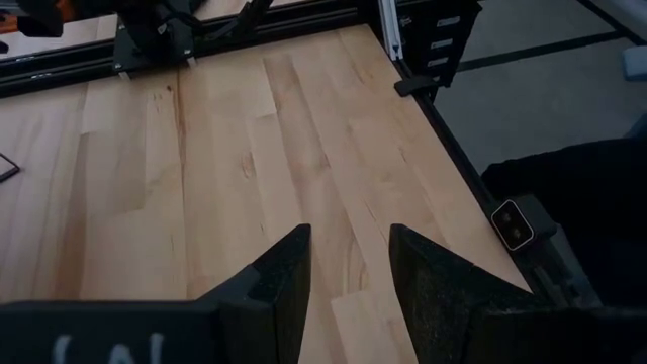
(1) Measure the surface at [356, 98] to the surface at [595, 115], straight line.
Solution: approximately 164.8 cm
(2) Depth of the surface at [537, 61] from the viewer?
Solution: approximately 176.4 cm
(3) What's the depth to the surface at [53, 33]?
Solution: approximately 24.6 cm
